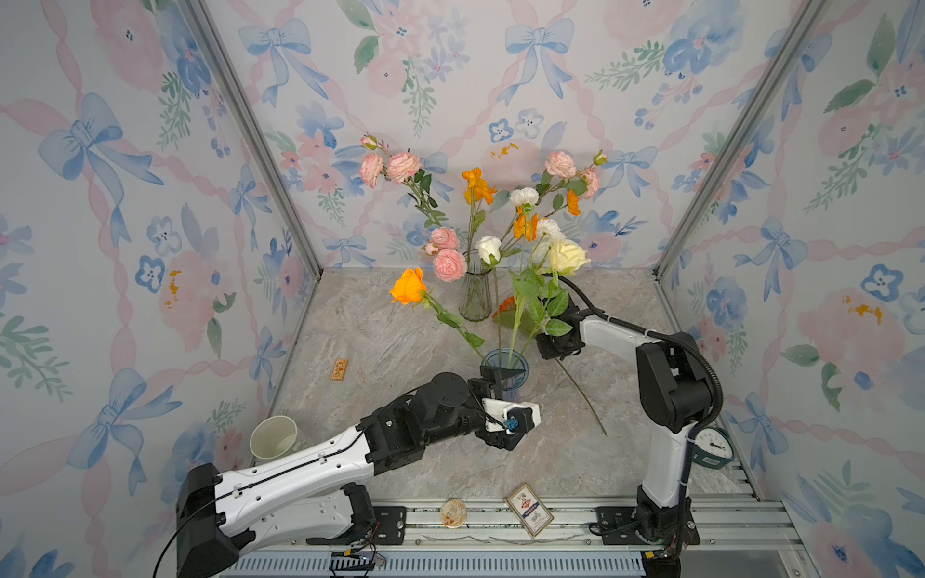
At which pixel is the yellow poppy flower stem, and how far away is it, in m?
(477, 190), 0.863 m
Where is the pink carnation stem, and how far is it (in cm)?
(450, 264), 77.6 cm
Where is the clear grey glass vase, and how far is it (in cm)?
(475, 298), 102.7 cm
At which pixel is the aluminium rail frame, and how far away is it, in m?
(584, 537), 0.746 m
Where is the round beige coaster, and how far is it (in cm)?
(454, 512), 77.5 cm
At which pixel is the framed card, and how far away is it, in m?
(526, 504), 0.770 m
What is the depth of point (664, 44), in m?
0.770
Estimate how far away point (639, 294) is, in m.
1.177
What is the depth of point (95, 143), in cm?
50.5
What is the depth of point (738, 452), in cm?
90.8
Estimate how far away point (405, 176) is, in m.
0.766
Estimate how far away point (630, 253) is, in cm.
121.6
